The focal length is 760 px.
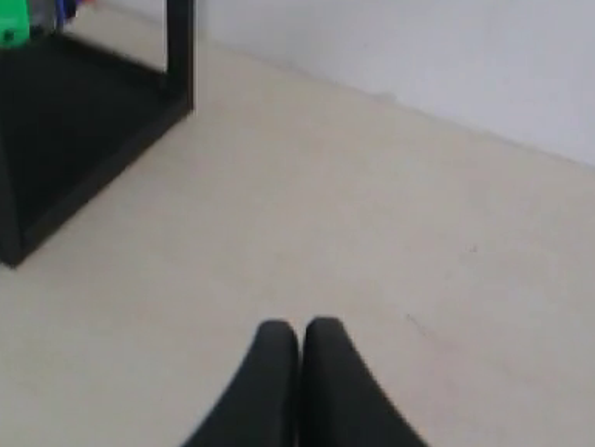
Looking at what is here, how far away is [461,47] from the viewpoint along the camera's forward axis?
0.654 meters

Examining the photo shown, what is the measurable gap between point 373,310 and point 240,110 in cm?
25.2

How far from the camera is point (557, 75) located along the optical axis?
63.2 centimetres

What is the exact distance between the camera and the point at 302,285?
55.1 centimetres

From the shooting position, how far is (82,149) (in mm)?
616

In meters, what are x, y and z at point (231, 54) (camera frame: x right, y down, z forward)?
(-0.068, -0.171, 0.766)

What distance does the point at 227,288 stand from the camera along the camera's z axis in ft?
1.783

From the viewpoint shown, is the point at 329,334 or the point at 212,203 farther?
the point at 212,203

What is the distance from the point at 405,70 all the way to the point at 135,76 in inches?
9.75

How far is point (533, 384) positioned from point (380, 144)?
0.259 meters

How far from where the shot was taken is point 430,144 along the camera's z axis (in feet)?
2.248

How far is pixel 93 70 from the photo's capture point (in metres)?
0.697

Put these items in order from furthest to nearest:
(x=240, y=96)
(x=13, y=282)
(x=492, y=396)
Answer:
1. (x=240, y=96)
2. (x=13, y=282)
3. (x=492, y=396)

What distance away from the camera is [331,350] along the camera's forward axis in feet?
0.345

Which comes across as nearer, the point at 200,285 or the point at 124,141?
the point at 200,285

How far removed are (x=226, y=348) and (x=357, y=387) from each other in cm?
42.0

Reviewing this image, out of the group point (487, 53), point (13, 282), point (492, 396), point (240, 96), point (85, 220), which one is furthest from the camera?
point (240, 96)

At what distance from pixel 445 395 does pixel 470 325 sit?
0.205 ft

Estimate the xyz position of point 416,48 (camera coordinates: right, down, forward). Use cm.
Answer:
(10.7, -15.7, 67.4)

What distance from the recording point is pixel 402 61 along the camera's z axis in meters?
0.688

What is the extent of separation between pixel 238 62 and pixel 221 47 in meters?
0.031

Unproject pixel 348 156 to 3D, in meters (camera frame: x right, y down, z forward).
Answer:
(0.045, -0.058, 0.662)

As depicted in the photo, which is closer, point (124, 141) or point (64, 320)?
point (64, 320)
